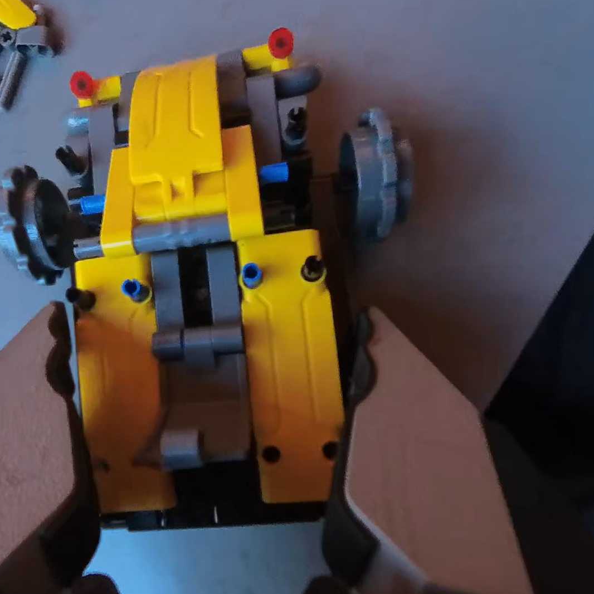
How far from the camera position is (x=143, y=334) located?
0.117 metres

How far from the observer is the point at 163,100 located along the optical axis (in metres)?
0.124

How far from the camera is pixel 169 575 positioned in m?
0.144

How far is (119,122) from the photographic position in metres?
0.136

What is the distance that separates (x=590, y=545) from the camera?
0.072 metres

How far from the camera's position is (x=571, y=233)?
175mm

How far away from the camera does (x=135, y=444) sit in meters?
0.112

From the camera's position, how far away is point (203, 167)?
113mm

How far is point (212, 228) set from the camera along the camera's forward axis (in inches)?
4.30
